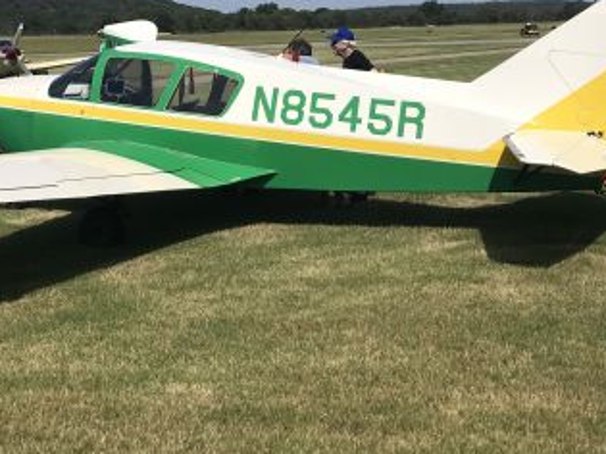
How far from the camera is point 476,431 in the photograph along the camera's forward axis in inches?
184

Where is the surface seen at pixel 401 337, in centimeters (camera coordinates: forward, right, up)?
(602, 67, -76)

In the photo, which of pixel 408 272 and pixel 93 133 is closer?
pixel 408 272

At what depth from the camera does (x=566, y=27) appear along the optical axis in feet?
26.5

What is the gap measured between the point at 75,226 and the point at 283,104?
2881 millimetres

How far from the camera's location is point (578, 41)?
7.98 m

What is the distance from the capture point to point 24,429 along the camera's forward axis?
469cm

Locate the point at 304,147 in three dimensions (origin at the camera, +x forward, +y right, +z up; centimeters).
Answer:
(858, 1, 81)

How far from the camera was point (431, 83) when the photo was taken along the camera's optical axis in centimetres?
838

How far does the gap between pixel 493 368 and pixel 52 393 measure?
8.94ft

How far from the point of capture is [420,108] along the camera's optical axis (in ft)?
26.9

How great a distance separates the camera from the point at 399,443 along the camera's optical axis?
14.9 feet

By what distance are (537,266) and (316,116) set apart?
2.55 meters

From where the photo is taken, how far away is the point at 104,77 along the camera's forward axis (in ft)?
30.3

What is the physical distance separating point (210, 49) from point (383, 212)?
2.73 metres

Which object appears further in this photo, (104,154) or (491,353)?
(104,154)

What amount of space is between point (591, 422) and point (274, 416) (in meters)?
1.71

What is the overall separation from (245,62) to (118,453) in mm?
5402

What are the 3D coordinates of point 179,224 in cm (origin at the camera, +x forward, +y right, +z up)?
(960, -140, 4)

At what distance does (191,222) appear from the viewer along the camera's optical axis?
9.67m

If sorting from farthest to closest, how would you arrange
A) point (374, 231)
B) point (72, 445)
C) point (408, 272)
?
point (374, 231), point (408, 272), point (72, 445)

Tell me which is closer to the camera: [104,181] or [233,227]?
[104,181]

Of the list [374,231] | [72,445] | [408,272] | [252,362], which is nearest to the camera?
[72,445]
